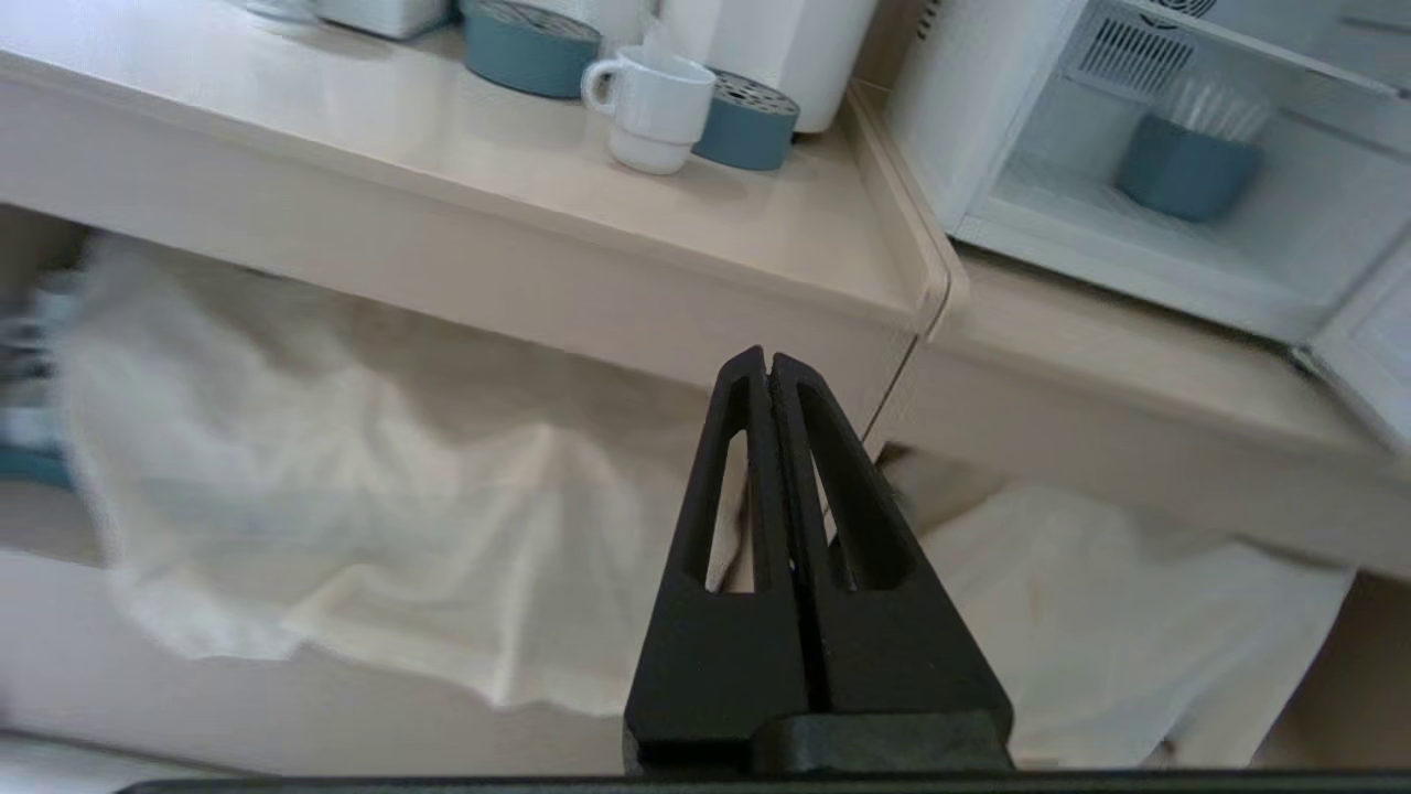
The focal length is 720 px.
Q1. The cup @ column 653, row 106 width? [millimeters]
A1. 83

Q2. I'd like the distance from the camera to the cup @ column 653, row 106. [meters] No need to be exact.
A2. 0.50

